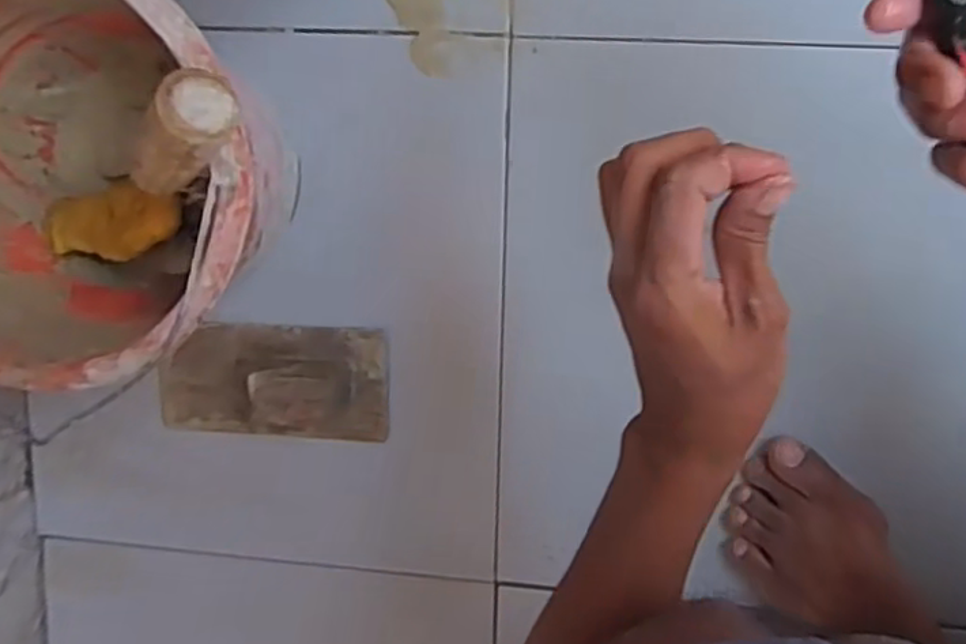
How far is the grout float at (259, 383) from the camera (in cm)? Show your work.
Endpoints: (159, 379), (389, 386)
Real span ≈ 16.5 cm
Span in pixels = √((389 − 159)² + (386 − 379)²) = 230 px
Focal length ≈ 800 px
Distance = focal length × real span ÷ span in pixels = 800 × 16.5 ÷ 230 = 57.4 cm
